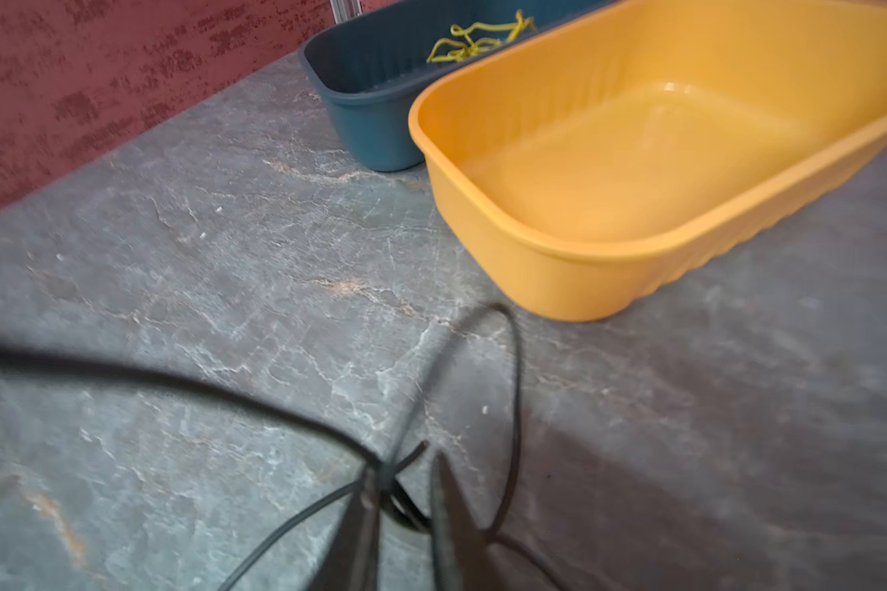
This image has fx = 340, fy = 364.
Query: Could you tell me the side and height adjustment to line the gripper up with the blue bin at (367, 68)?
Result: 0.029 meters to the left, then 0.114 meters up
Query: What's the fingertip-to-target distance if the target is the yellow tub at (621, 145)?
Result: Around 0.259 meters
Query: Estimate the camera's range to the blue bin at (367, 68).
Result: Around 0.345 meters
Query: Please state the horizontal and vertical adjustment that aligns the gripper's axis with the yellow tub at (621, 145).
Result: 0.162 meters to the right, then 0.060 meters up
